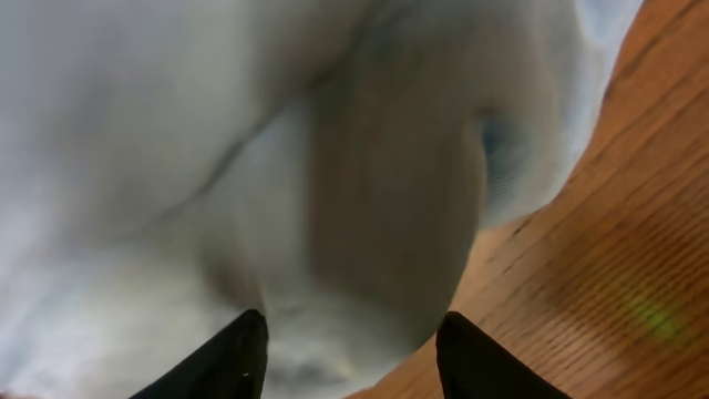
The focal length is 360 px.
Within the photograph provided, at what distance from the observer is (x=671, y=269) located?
112 millimetres

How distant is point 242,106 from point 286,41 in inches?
0.69

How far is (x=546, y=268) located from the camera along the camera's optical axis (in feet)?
0.360

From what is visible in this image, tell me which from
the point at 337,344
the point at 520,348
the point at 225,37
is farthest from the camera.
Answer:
the point at 520,348

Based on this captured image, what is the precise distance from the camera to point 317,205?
0.089m

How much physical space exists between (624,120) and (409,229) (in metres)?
0.062

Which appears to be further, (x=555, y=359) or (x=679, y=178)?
(x=555, y=359)

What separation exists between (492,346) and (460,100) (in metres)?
0.051

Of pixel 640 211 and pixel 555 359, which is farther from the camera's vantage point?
pixel 555 359

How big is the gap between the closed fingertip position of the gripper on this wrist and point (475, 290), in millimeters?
43

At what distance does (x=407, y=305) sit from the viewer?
9.1cm

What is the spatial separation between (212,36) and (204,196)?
3.8 centimetres

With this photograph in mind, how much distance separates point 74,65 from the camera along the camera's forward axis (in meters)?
0.077

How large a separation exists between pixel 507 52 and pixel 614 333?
108 millimetres

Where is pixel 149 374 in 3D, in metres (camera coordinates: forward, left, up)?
(0.116, 0.066, -0.057)

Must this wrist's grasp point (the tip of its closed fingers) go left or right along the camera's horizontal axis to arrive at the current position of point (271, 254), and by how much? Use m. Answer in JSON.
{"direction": "left", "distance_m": 0.021}

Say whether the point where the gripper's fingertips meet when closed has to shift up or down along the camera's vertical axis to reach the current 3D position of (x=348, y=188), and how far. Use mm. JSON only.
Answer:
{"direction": "up", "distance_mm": 37}

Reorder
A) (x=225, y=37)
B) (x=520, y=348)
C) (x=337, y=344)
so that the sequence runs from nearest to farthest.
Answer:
(x=225, y=37)
(x=337, y=344)
(x=520, y=348)

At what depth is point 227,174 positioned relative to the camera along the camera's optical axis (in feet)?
0.292

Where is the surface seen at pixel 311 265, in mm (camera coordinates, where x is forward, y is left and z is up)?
(93, 10, -17)

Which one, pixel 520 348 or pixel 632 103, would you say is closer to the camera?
pixel 632 103

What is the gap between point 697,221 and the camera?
0.105m

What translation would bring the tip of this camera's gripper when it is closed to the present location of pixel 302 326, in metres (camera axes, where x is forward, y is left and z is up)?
(0.002, 0.013, 0.000)

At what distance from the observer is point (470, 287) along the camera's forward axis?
0.111m

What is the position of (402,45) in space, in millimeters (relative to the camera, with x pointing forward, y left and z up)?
(76, -11, 32)

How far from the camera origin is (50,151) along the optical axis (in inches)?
3.34

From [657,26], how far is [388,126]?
0.066 meters
